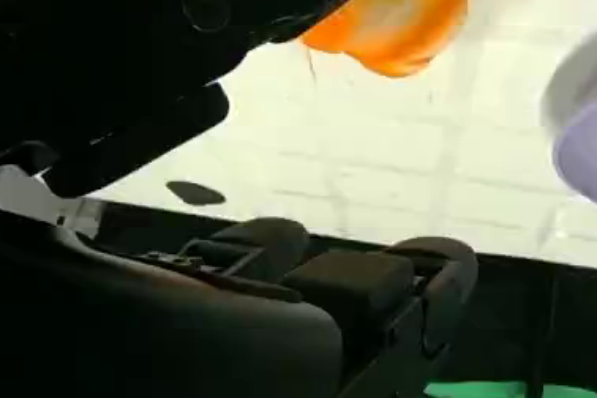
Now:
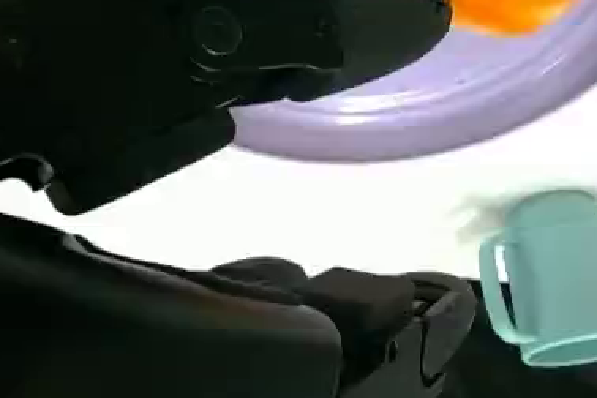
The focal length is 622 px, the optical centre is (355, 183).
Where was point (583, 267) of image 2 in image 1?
out of view
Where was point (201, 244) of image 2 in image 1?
[531, 237]
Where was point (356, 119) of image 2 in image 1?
out of view
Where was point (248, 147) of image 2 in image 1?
out of view
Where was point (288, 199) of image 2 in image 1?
out of view
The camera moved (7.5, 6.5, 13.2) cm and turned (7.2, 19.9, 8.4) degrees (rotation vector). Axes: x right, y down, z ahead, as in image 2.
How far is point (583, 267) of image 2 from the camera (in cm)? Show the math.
Match in image 1: out of view, so can't triangulate
Depth by eye ≈ 37.0 cm
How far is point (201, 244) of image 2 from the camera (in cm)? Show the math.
Match in image 1: (531, 237)
Lens distortion: small
Corrected for the turn = (531, 237) rotated by (-7.2, -19.9, -8.4) degrees = (324, 304)
Disparity in x = 324 - 201 = 123 px
Pixels from centre = 324 - 355 = -31 px
Depth = (focal length * move right - pixels from centre * move ahead) / disparity = (622 * 7.5 - (-31) * 13.2) / 123 = (4665 - (-409.2)) / 123 = 5074.2 / 123 = 41.3 cm
